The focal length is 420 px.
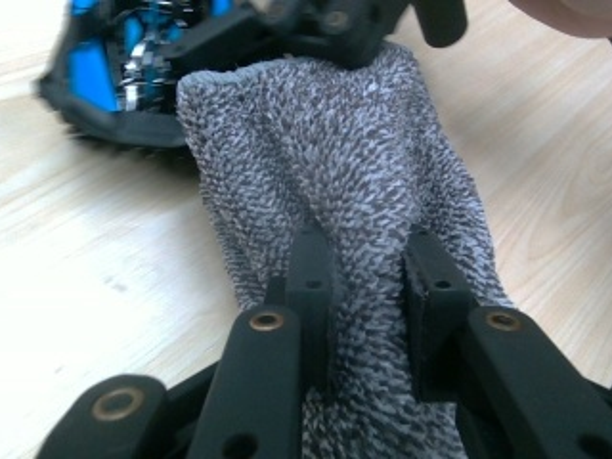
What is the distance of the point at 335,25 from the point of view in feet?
0.40

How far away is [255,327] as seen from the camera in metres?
0.07

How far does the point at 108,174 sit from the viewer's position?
0.17 meters

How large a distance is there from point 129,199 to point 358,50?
106mm

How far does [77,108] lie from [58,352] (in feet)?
0.27

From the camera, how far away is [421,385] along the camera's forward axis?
0.253 ft

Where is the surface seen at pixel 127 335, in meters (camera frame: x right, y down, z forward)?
(-0.063, 0.037, 0.148)

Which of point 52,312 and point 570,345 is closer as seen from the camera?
point 52,312

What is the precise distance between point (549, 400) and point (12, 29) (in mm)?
224

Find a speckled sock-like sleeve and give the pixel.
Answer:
(347,192)

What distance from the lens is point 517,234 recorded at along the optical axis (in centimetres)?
21.6

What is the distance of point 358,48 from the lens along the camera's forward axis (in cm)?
11.2

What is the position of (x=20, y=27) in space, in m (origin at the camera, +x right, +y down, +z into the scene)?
(-0.120, -0.085, 0.178)

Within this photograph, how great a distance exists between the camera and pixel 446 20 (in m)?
0.21

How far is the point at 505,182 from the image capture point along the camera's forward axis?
227mm

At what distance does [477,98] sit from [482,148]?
36 mm

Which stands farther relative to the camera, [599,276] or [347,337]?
[599,276]

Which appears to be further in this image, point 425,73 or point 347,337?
point 425,73
